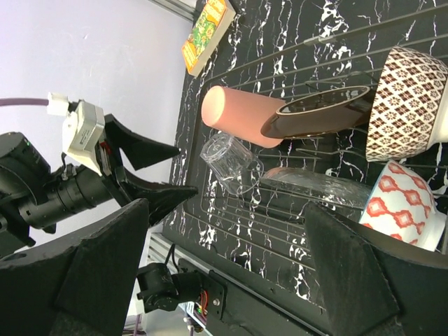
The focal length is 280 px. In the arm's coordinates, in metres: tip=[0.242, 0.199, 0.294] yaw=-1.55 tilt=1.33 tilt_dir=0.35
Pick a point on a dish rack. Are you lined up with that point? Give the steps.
Dish rack: at (263, 217)
Going straight down, the gripper lands at: (419, 228)
Error right in the picture ≈ -0.246 m
Error up in the picture ≈ 0.039 m
Picture right, in the arm's axes = (cos(yaw), sin(yaw)) = (cos(-1.55), sin(-1.55)) = (0.021, -1.000)
Picture up, in the arm's axes = (-sin(yaw), cos(yaw)) = (1.000, 0.021)
Move = error right · picture right + error up · picture up = -0.246 · (0.021, -1.000) + 0.039 · (1.000, 0.021) = (0.034, 0.247) m
New position = tip + move = (0.242, 0.199) + (0.034, 0.247) = (0.276, 0.446) m
Distance to move = √(0.034² + 0.247²) = 0.249 m
Lined up (within 0.02 m)? 0.249 ≥ 0.02, so no
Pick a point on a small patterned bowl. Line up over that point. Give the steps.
Small patterned bowl: at (409, 111)
Going straight down, the gripper lands at: (419, 228)
Error right in the picture ≈ 0.050 m, after correcting for the viewing angle (in raw pixels, the point is left of the landing spot)
Error up in the picture ≈ 0.087 m
Picture right, in the arm's axes = (cos(yaw), sin(yaw)) = (cos(-1.55), sin(-1.55)) = (0.021, -1.000)
Picture up, in the arm's axes = (-sin(yaw), cos(yaw)) = (1.000, 0.021)
Move = error right · picture right + error up · picture up = 0.050 · (0.021, -1.000) + 0.087 · (1.000, 0.021) = (0.088, -0.048) m
New position = tip + move = (0.242, 0.199) + (0.088, -0.048) = (0.330, 0.151) m
Distance to move = √(0.088² + (-0.048)²) = 0.100 m
Already lined up (within 0.02 m)? 0.100 ≥ 0.02, so no
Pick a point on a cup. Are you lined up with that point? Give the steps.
Cup: at (221, 154)
Going straight down, the gripper lands at: (419, 228)
Error right in the picture ≈ -0.221 m
Error up in the picture ≈ 0.131 m
Picture right, in the arm's axes = (cos(yaw), sin(yaw)) = (cos(-1.55), sin(-1.55)) = (0.021, -1.000)
Picture up, in the arm's axes = (-sin(yaw), cos(yaw)) = (1.000, 0.021)
Move = error right · picture right + error up · picture up = -0.221 · (0.021, -1.000) + 0.131 · (1.000, 0.021) = (0.126, 0.224) m
New position = tip + move = (0.242, 0.199) + (0.126, 0.224) = (0.368, 0.423) m
Distance to move = √(0.126² + 0.224²) = 0.257 m
Lined up (within 0.02 m)? 0.257 ≥ 0.02, so no
